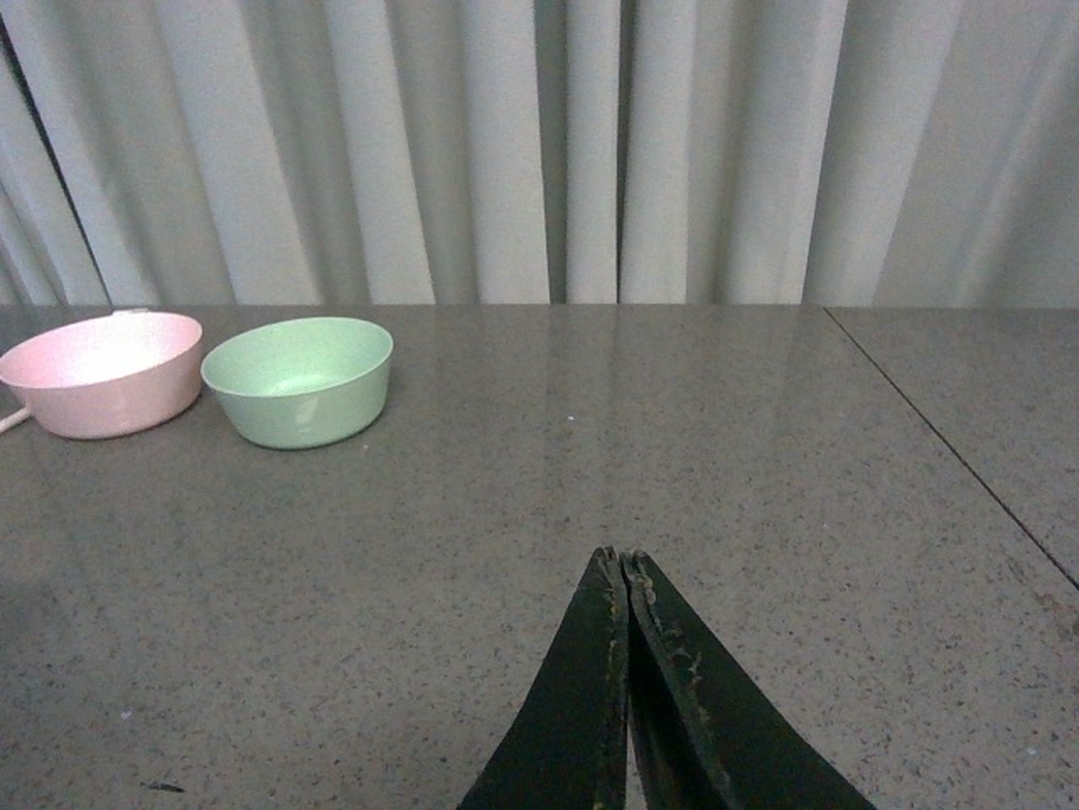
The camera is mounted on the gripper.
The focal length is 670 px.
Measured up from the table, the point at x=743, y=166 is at 121 millimetres.
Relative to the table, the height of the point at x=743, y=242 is 55 millimetres.
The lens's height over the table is 227 millimetres.
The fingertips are 157 millimetres off the table.
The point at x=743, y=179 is 110 millimetres above the table.
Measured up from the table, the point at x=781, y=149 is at 138 millimetres.
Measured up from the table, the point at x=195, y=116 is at 167 millimetres.
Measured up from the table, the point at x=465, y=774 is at 0 millimetres.
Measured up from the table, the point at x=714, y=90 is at 181 millimetres.
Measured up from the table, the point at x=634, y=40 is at 218 millimetres.
